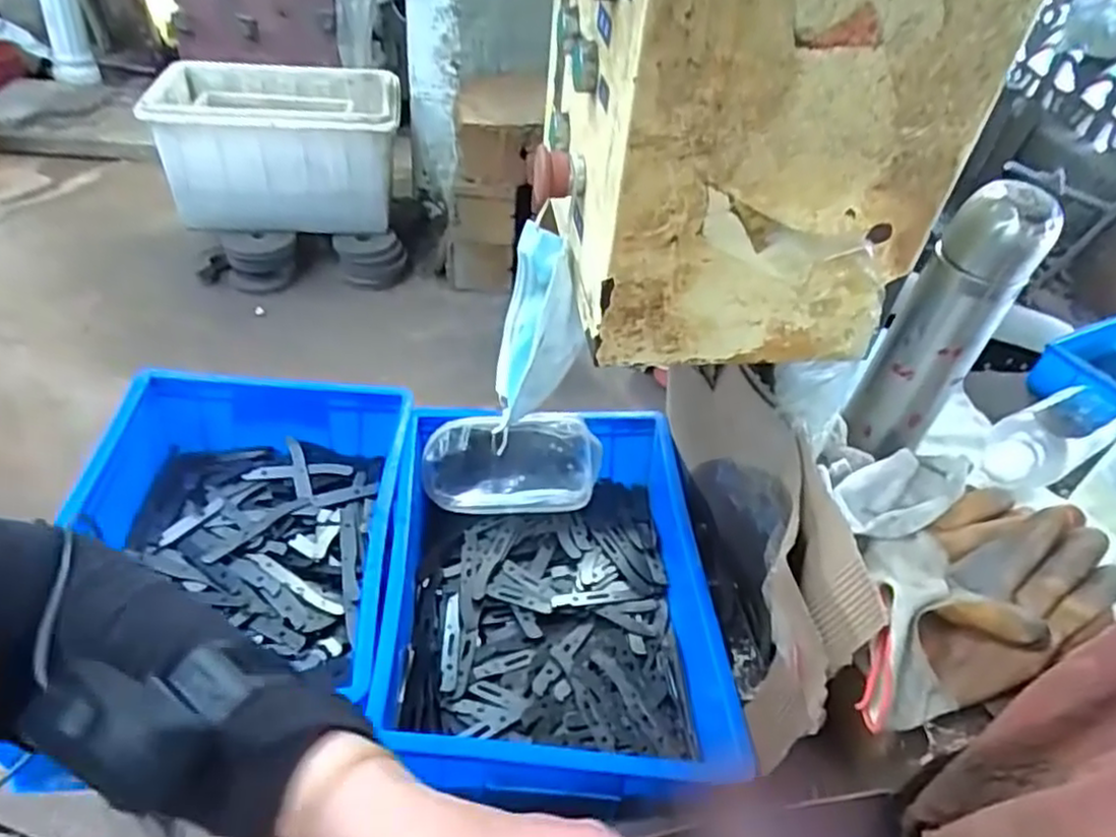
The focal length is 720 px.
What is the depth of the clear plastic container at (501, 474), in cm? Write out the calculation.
Endpoints: (421, 465), (601, 462)
Physical span ≈ 20.7 cm
Apparent span = √((601 − 421)² + (465 − 462)²) = 180 px
Depth = focal length × physical span / apparent span = 720 × 20.7 / 180 = 82.8 cm
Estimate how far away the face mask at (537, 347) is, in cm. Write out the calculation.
Endpoints: (542, 208), (498, 455)
Physical span ≈ 20.1 cm
Apparent span = √((542 − 498)² + (455 − 208)²) = 251 px
Depth = focal length × physical span / apparent span = 720 × 20.1 / 251 = 57.7 cm
